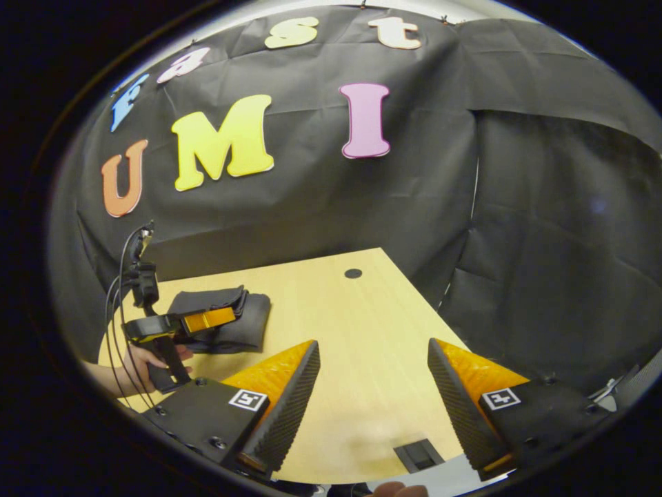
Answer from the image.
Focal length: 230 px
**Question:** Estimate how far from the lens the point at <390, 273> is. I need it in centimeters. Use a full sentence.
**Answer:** Seen from the camera, the point at <390, 273> lies at a depth of 61.6cm.

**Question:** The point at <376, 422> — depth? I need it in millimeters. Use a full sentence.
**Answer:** From the viewpoint of this photo, the point at <376, 422> is 223mm away.

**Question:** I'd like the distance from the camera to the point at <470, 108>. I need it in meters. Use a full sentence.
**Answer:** The camera is separated from the point at <470, 108> by 0.526m.

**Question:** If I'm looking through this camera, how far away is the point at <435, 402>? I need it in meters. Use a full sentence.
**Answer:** The distance between the lens and the point at <435, 402> is 0.232m.

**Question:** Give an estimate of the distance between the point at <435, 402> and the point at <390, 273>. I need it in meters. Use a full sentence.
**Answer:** Going straight from the point at <435, 402> to the point at <390, 273> covers 0.427m.

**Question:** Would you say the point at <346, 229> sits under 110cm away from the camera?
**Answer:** Yep

